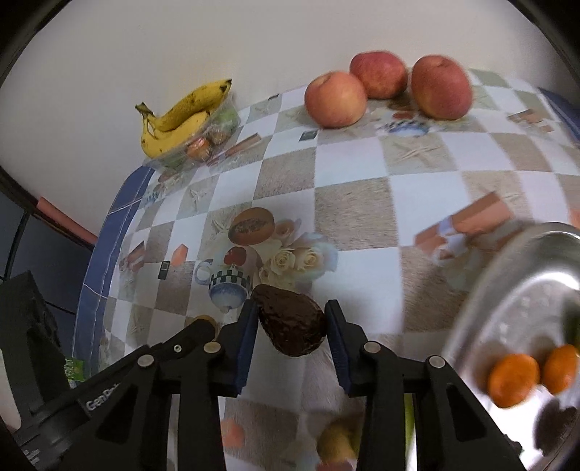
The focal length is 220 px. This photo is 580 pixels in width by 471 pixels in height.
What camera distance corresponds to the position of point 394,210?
0.499 ft

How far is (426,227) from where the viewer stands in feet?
0.449

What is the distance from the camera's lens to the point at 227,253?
207 millimetres

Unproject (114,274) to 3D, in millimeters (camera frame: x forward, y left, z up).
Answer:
(313, 320, -46)

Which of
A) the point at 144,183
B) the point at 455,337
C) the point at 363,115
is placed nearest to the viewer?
the point at 455,337

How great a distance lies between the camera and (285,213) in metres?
0.195

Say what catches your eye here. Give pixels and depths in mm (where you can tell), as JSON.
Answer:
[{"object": "avocado", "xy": [290, 321], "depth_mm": 107}, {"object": "metal bowl", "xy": [508, 286]}]

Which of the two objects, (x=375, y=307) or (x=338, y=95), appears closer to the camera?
(x=375, y=307)

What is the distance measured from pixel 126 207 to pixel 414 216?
21.87 inches

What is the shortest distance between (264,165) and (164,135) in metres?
0.239

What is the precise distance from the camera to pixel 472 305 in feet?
0.344

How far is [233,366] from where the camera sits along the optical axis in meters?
0.070

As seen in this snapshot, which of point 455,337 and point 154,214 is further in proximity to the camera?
point 154,214

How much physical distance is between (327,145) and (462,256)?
0.537 ft

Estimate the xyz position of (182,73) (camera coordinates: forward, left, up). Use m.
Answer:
(0.273, 0.193, 0.318)

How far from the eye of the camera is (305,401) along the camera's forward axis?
12.6 cm

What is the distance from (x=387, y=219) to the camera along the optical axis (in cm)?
15.2

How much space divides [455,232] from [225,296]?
0.635 ft
